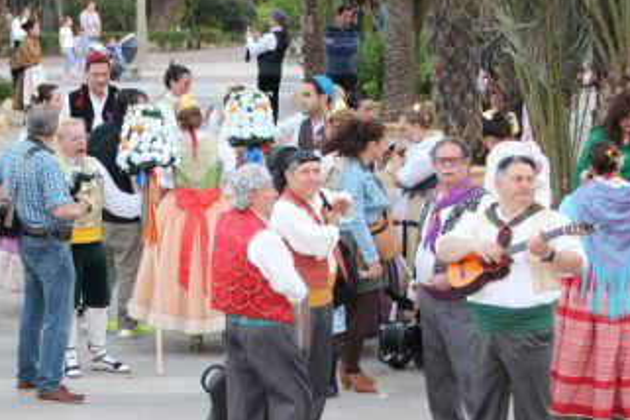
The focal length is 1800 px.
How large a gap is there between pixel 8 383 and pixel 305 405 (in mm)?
2872

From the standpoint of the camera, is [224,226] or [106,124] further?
[106,124]

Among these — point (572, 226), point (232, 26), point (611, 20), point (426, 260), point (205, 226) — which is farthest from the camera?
point (232, 26)

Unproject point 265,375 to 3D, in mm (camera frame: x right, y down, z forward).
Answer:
(-227, 772, 8382)

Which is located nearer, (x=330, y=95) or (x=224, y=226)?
(x=224, y=226)

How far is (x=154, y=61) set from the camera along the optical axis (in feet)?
153

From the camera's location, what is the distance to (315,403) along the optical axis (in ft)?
30.3

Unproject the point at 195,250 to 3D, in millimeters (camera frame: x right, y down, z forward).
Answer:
(-773, 259, 11636)

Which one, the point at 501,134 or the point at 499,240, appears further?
the point at 501,134

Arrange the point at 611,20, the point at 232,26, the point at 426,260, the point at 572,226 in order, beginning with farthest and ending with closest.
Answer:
the point at 232,26 → the point at 611,20 → the point at 426,260 → the point at 572,226

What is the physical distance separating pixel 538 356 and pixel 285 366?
1160mm

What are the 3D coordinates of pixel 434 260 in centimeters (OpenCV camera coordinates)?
(60, 25, 918)

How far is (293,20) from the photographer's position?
1645 inches

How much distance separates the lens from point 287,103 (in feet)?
105

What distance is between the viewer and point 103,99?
46.6 feet

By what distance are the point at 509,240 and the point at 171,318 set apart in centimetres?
394

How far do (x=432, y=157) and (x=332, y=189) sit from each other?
60cm

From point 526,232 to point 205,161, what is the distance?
13.3 ft

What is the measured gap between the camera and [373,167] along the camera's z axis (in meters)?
10.9

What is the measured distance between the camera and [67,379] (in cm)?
1091

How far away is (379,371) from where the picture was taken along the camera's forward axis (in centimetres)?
1131

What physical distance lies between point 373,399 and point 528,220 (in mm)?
2733

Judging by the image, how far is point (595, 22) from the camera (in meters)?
14.4
